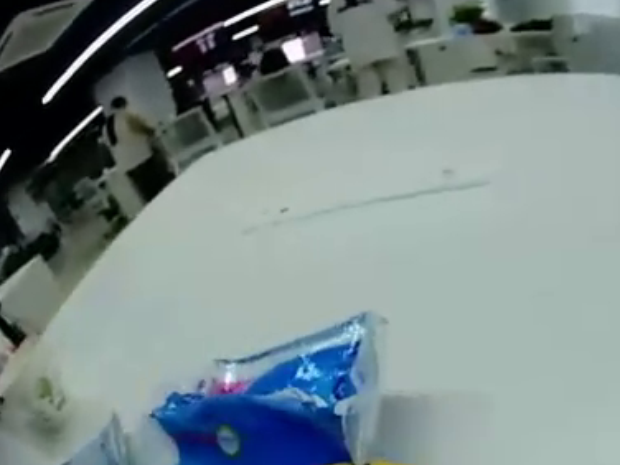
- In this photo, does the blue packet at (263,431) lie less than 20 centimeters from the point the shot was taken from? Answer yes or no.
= Yes.
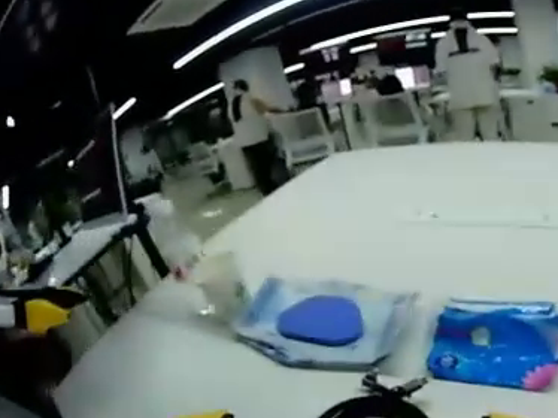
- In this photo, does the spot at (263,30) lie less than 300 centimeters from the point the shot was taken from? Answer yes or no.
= No.
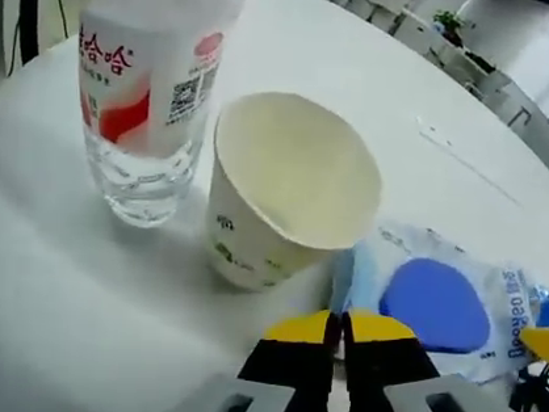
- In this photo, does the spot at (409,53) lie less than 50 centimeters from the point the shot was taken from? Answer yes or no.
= No.
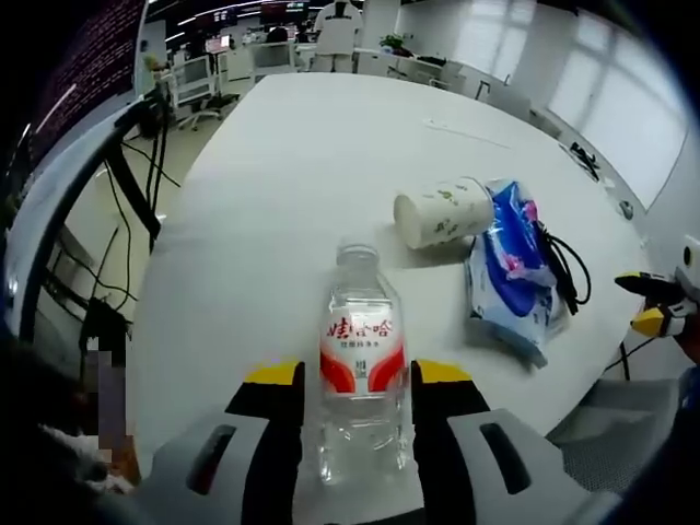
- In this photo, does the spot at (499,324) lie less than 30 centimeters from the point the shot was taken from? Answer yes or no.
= Yes.
